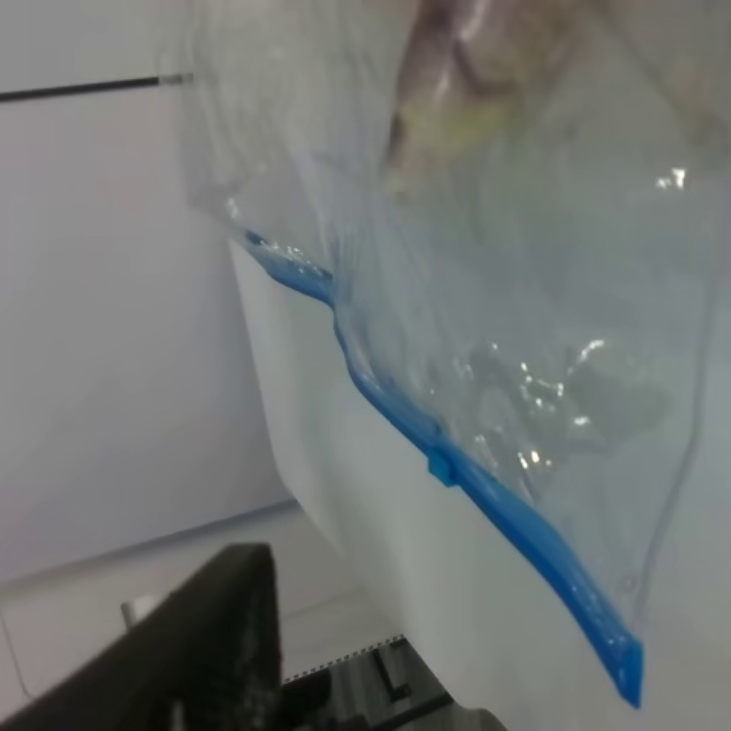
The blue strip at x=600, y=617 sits 0.21 m from the gripper's fingertips.
